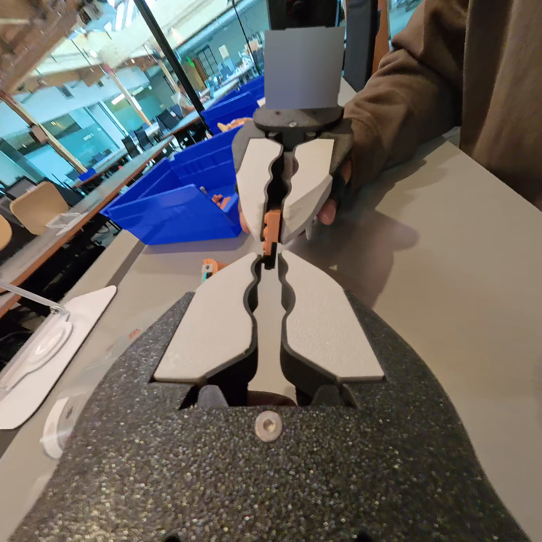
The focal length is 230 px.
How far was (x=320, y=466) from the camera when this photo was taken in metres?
0.044

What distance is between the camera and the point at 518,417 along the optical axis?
119 mm

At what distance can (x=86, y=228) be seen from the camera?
5.713 feet

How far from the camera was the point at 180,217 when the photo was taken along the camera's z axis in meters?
0.363

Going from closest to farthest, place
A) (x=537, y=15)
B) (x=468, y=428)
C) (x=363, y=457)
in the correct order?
(x=363, y=457)
(x=468, y=428)
(x=537, y=15)

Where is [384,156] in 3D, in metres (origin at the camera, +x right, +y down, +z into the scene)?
(0.139, -0.139, 0.278)

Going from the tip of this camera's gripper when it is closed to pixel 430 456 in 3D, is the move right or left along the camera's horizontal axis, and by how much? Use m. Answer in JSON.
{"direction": "right", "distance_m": 0.034}

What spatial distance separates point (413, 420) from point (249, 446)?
3.9 cm

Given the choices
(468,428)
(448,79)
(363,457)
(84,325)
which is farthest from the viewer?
(84,325)

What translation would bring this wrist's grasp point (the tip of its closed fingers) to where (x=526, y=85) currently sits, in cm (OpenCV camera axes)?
(19.3, -13.0, 2.7)

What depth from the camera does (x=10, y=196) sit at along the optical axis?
190.0cm

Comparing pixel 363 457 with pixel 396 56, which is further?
pixel 396 56

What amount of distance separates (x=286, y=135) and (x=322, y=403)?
190 millimetres

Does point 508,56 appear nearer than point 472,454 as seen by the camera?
No

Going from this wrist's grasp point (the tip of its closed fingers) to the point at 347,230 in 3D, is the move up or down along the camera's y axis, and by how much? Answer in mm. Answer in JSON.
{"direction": "up", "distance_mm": 38}

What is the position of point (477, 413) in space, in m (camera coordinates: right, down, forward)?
(0.114, 0.079, 0.126)

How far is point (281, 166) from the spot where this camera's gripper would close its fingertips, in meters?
0.073

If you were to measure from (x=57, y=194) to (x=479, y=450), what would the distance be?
7.705 ft

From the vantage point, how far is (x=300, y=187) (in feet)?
0.471

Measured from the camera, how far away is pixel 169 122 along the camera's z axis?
4116 mm

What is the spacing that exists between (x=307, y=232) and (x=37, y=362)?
0.460m

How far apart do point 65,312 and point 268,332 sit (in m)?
0.438

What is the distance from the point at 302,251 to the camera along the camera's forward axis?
0.908ft

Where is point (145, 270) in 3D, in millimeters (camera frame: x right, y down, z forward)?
(-238, -2, 431)

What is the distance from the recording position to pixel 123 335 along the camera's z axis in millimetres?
301

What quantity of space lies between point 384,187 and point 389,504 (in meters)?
0.314

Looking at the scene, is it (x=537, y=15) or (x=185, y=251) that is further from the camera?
(x=185, y=251)
